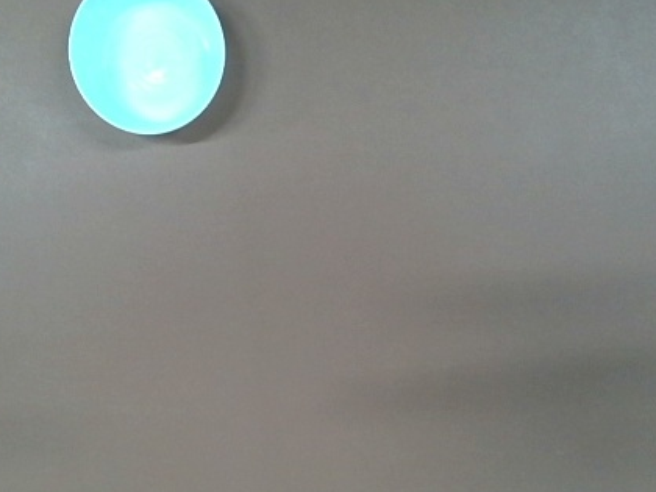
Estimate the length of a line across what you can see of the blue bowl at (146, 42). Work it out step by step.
Actual span ≈ 11.8 cm
Opposite edges: (69, 50), (224, 50)
Apparent span = 224 - 69 = 155 px
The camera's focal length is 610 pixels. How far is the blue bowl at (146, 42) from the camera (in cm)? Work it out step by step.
Depth = focal length · actual span / apparent span = 610 · 11.8 / 155 = 46.4 cm
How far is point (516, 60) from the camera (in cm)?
48.2
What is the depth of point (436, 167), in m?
0.502
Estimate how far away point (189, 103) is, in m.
0.489
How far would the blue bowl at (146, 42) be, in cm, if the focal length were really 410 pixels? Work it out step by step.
Depth = focal length · actual span / apparent span = 410 · 11.8 / 155 = 31.2 cm
